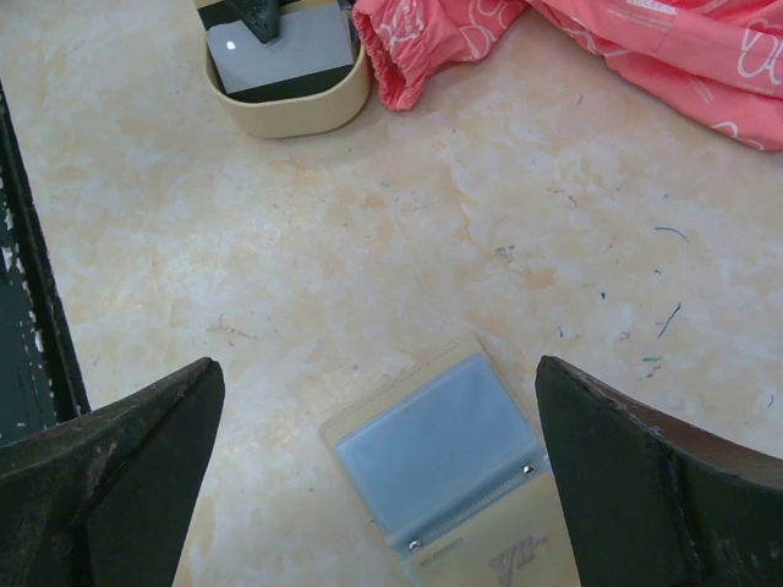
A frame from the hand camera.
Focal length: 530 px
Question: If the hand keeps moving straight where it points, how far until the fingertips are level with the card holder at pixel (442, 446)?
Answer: 1.6 inches

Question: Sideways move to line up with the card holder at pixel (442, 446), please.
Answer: right: 1.2 inches

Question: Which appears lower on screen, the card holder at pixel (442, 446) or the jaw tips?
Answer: the card holder at pixel (442, 446)

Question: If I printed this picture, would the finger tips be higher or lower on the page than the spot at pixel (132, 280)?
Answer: lower

